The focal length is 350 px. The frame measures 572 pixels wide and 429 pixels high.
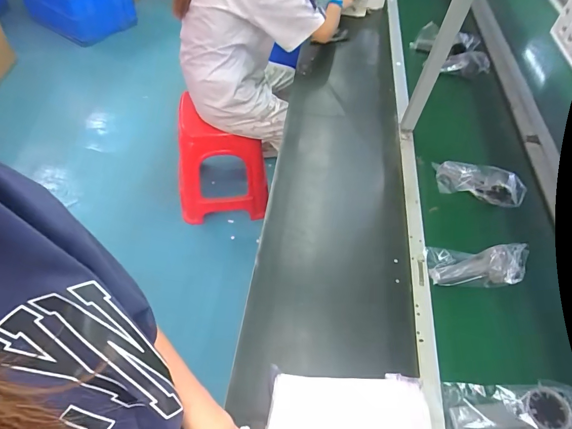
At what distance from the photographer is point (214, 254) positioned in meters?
1.60

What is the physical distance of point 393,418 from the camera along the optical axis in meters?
0.54

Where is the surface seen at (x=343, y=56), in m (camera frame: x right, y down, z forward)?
(0.182, -0.500, 1.121)

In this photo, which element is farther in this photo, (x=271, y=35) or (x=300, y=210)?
(x=271, y=35)

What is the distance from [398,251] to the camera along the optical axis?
27.90 inches

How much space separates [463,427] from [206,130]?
1.08 meters

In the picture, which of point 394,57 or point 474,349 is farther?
point 394,57

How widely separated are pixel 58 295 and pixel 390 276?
1.878 feet

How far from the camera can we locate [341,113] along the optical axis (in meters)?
0.98

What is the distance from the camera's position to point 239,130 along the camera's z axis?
121.2 centimetres

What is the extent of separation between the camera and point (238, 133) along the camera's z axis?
123.0 centimetres

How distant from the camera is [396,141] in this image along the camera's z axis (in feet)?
2.93

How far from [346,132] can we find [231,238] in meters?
0.79

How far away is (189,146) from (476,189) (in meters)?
0.92

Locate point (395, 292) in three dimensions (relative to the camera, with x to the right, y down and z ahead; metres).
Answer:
(0.205, 0.146, 0.665)

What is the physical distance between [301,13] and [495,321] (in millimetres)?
956

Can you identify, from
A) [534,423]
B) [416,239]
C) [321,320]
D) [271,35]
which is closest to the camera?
[534,423]

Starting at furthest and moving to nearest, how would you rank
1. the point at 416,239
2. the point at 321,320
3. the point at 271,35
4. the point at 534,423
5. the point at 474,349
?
the point at 271,35 → the point at 474,349 → the point at 416,239 → the point at 321,320 → the point at 534,423

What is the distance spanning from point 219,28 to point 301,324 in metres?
0.83

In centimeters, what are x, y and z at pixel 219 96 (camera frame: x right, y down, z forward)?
(-20.9, -36.9, 111.2)

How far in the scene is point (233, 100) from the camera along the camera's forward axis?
1103 mm

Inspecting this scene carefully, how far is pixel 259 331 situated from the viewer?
0.65 m

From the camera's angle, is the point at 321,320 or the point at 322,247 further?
the point at 322,247
